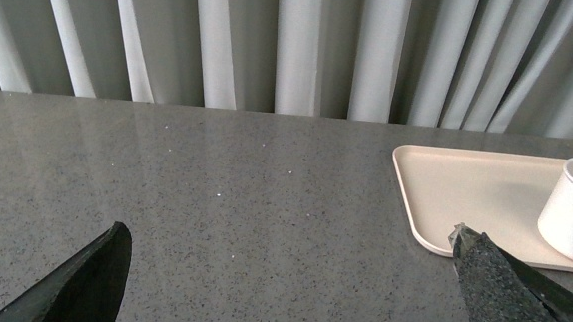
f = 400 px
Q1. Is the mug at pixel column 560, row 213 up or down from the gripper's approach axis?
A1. down

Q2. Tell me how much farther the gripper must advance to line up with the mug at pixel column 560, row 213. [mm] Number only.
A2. 238

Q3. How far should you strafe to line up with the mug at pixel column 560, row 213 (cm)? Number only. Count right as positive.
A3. 30.4

